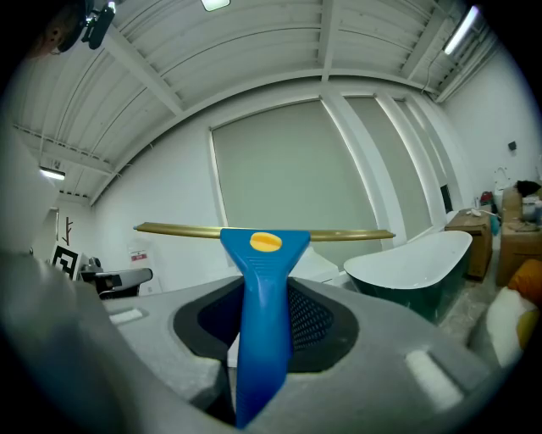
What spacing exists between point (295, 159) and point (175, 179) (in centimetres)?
136.5

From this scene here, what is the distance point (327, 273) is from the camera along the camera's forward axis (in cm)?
56.5

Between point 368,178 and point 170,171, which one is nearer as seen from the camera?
point 368,178

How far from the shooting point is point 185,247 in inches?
45.84

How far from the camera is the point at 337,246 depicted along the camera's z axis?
1.142 m

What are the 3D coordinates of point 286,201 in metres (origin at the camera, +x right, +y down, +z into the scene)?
(0.150, -0.146, 1.235)

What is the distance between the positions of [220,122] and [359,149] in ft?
5.449

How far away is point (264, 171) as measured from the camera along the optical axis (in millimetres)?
1286

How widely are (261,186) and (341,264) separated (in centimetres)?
111.6

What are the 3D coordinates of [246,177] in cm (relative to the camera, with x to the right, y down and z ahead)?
(-26.8, -41.0, 130.8)

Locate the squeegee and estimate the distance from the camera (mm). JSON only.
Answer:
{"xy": [264, 288], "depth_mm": 89}

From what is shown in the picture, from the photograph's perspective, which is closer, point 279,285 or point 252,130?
point 279,285

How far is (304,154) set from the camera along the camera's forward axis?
1247 mm

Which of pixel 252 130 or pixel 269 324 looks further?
pixel 252 130

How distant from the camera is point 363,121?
45.95 inches

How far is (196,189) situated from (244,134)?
85.1 centimetres

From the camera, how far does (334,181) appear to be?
1.189 meters

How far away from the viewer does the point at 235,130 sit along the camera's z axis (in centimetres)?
137.8
